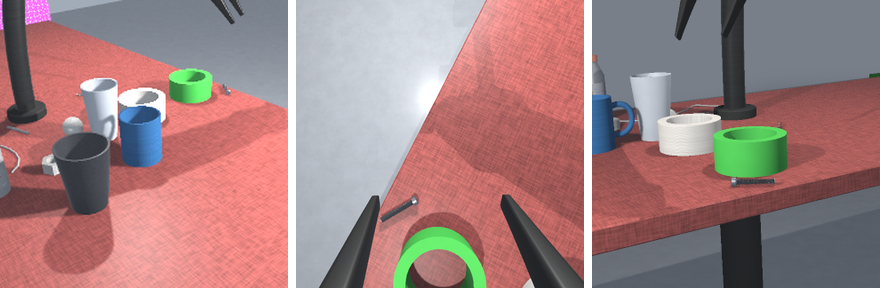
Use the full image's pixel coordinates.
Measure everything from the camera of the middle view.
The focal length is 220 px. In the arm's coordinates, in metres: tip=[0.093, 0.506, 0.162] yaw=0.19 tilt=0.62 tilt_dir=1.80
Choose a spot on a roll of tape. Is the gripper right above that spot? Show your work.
Roll of tape: pixel (439, 241)
Where the gripper would land if lowered vertically: (432, 185)
Offset right in the image: about 0.006 m
Offset up in the image: about -0.061 m
Image right, in the arm's axes = (cos(yaw), sin(yaw)) = (cos(0.19), sin(0.19)) = (0.982, 0.189)
Image up, in the arm's axes = (-sin(yaw), cos(yaw)) = (-0.189, 0.982)
Move = offset right * image right + offset up * image up = 0.006 * (0.982, 0.189) + (-0.061) * (-0.189, 0.982) = (0.017, -0.059) m
Target = tip + move = (0.093, 0.506) + (0.017, -0.059) = (0.110, 0.447) m
Length of the move = sqrt(0.017^2 + (-0.059)^2) = 0.061 m
Lined up (within 0.02 m)? 0.061 >= 0.02, so no
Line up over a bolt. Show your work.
Bolt: pixel (399, 209)
Where the gripper would land if lowered vertically: (432, 185)
Offset right in the image: about -0.045 m
Offset up in the image: about -0.030 m
Image right, in the arm's axes = (cos(yaw), sin(yaw)) = (cos(0.19), sin(0.19)) = (0.982, 0.189)
Image up, in the arm's axes = (-sin(yaw), cos(yaw)) = (-0.189, 0.982)
Move = offset right * image right + offset up * image up = -0.045 * (0.982, 0.189) + (-0.030) * (-0.189, 0.982) = (-0.039, -0.038) m
Target = tip + move = (0.093, 0.506) + (-0.039, -0.038) = (0.054, 0.468) m
Length of the move = sqrt((-0.039)^2 + (-0.038)^2) = 0.054 m
Lined up before moving (within 0.02 m)? 0.054 >= 0.02, so no
